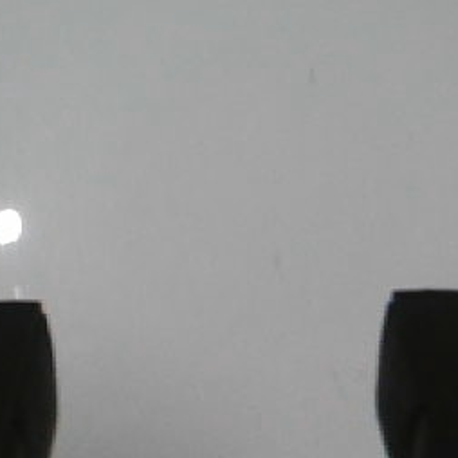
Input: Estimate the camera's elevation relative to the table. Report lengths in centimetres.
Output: 37.2 centimeters
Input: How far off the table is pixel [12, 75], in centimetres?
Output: 0.0 centimeters
